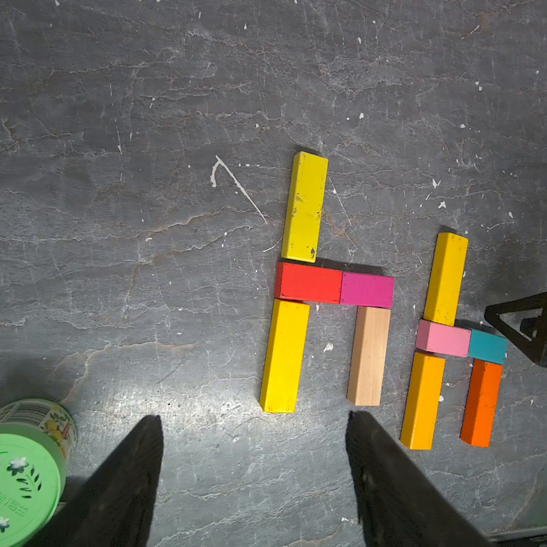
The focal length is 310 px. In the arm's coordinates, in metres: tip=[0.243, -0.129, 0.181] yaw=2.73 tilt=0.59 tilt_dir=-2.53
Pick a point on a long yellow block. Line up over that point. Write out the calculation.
Long yellow block: at (285, 350)
Going straight down, the gripper lands at: (189, 333)
Offset right in the picture ≈ 0.080 m
Offset up in the picture ≈ -0.016 m
Picture right, in the arm's axes = (cos(yaw), sin(yaw)) = (cos(2.73), sin(2.73)) = (-0.916, 0.400)
Picture up, in the arm's axes = (-sin(yaw), cos(yaw)) = (-0.400, -0.916)
Move = offset right × picture right + offset up × picture up = 0.080 × (-0.916, 0.400) + (-0.016) × (-0.400, -0.916) = (-0.067, 0.047) m
Target = tip + move = (0.243, -0.129) + (-0.067, 0.047) = (0.176, -0.082) m
Distance to move = √((-0.067)² + 0.047²) = 0.082 m
Already lined up (within 0.02 m)? 0.082 ≥ 0.02, so no
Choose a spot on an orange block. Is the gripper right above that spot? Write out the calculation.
Orange block: at (482, 395)
Going straight down, the gripper lands at: (189, 333)
Offset right in the picture ≈ 0.322 m
Offset up in the picture ≈ -0.085 m
Picture right, in the arm's axes = (cos(yaw), sin(yaw)) = (cos(2.73), sin(2.73)) = (-0.916, 0.400)
Picture up, in the arm's axes = (-sin(yaw), cos(yaw)) = (-0.400, -0.916)
Move = offset right × picture right + offset up × picture up = 0.322 × (-0.916, 0.400) + (-0.085) × (-0.400, -0.916) = (-0.261, 0.207) m
Target = tip + move = (0.243, -0.129) + (-0.261, 0.207) = (-0.018, 0.078) m
Distance to move = √((-0.261)² + 0.207²) = 0.333 m
Lined up (within 0.02 m)? 0.333 ≥ 0.02, so no
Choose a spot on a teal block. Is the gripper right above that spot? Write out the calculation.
Teal block: at (486, 344)
Going straight down, the gripper lands at: (189, 333)
Offset right in the picture ≈ 0.326 m
Offset up in the picture ≈ -0.031 m
Picture right, in the arm's axes = (cos(yaw), sin(yaw)) = (cos(2.73), sin(2.73)) = (-0.916, 0.400)
Picture up, in the arm's axes = (-sin(yaw), cos(yaw)) = (-0.400, -0.916)
Move = offset right × picture right + offset up × picture up = 0.326 × (-0.916, 0.400) + (-0.031) × (-0.400, -0.916) = (-0.286, 0.159) m
Target = tip + move = (0.243, -0.129) + (-0.286, 0.159) = (-0.043, 0.030) m
Distance to move = √((-0.286)² + 0.159²) = 0.327 m
Lined up (within 0.02 m)? 0.327 ≥ 0.02, so no
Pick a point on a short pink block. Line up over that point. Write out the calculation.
Short pink block: at (440, 338)
Going straight down, the gripper lands at: (189, 333)
Offset right in the picture ≈ 0.257 m
Offset up in the picture ≈ -0.020 m
Picture right, in the arm's axes = (cos(yaw), sin(yaw)) = (cos(2.73), sin(2.73)) = (-0.916, 0.400)
Picture up, in the arm's axes = (-sin(yaw), cos(yaw)) = (-0.400, -0.916)
Move = offset right × picture right + offset up × picture up = 0.257 × (-0.916, 0.400) + (-0.020) × (-0.400, -0.916) = (-0.227, 0.121) m
Target = tip + move = (0.243, -0.129) + (-0.227, 0.121) = (0.016, -0.008) m
Distance to move = √((-0.227)² + 0.121²) = 0.257 m
Already lined up (within 0.02 m)? 0.257 ≥ 0.02, so no
